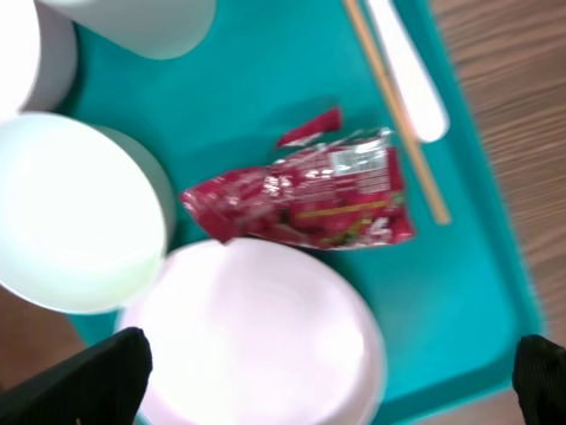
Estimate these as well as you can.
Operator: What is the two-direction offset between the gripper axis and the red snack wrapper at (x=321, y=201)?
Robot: Left: 7mm and down: 25mm
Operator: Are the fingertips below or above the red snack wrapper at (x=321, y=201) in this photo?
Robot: Below
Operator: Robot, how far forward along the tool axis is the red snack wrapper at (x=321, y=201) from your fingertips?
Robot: ~144mm
